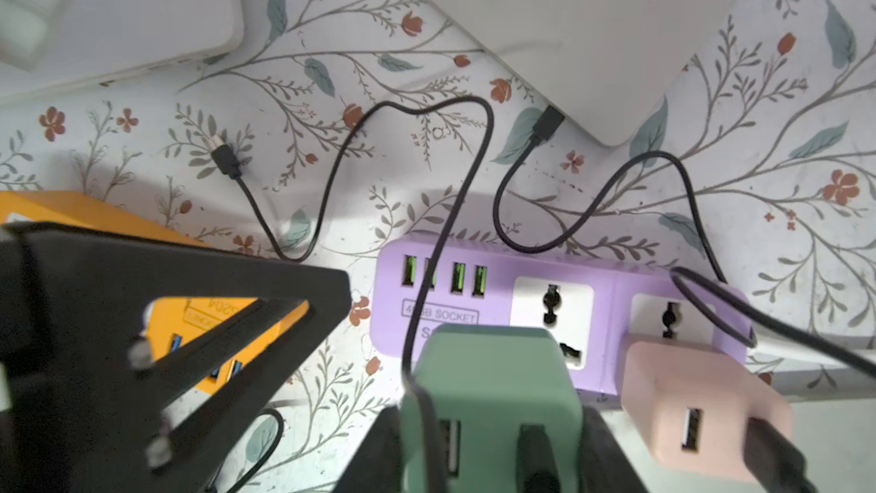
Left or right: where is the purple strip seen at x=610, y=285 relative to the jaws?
right

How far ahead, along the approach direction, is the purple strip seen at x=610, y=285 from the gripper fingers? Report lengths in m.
about 0.07 m

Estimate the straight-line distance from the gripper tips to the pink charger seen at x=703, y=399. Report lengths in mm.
about 69 mm

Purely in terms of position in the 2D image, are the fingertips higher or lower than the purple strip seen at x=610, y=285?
lower

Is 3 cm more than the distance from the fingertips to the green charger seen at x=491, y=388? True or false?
true

